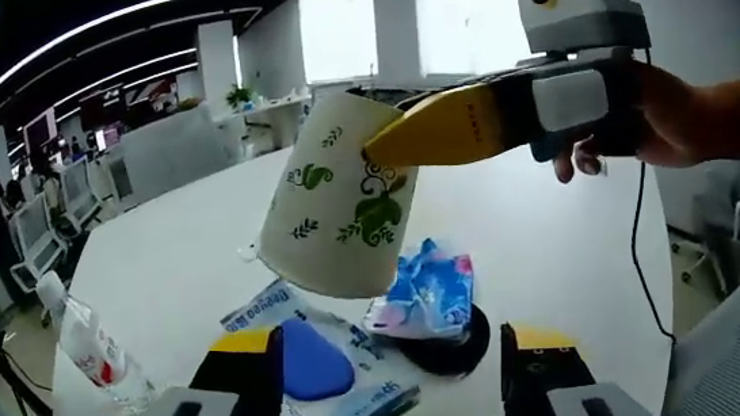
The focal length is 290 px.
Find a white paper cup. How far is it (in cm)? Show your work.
Position in the image: (335, 222)
Opposite edges: (316, 292), (375, 102)
Size in pixels = sqrt((375 - 316)^2 + (292 - 102)^2) = 199 px
True size: about 7.8 cm
Depth = focal length * true size / size in pixels = 290 * 7.8 / 199 = 11.4 cm
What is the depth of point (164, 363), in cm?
23.2
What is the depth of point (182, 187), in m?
0.772
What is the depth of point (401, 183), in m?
0.117
